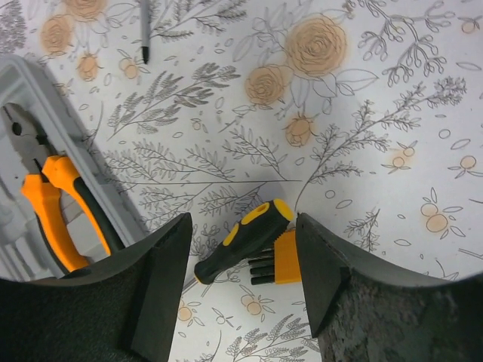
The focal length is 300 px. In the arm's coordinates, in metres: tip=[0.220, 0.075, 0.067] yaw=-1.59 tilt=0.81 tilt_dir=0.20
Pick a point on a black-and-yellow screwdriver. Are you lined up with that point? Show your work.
Black-and-yellow screwdriver: at (266, 222)
Spot straight below the gripper: (258, 207)
Gap right in the picture ≈ 0.006 m
Gap up in the picture ≈ -0.009 m
Picture right, in the arm's axes = (cos(yaw), sin(yaw)) = (cos(-1.59), sin(-1.59)) = (-0.019, -1.000)
Picture up, in the arm's axes = (-sin(yaw), cos(yaw)) = (1.000, -0.019)
Move = gap right * picture right + gap up * picture up = 0.006 * (-0.019, -1.000) + (-0.009) * (1.000, -0.019) = (-0.009, -0.006) m
Target = tip + move = (0.220, 0.075) + (-0.009, -0.006) = (0.211, 0.069) m
Distance to move = sqrt((-0.009)^2 + (-0.006)^2) = 0.011 m
Lined up (within 0.02 m)? 0.011 < 0.02, so yes
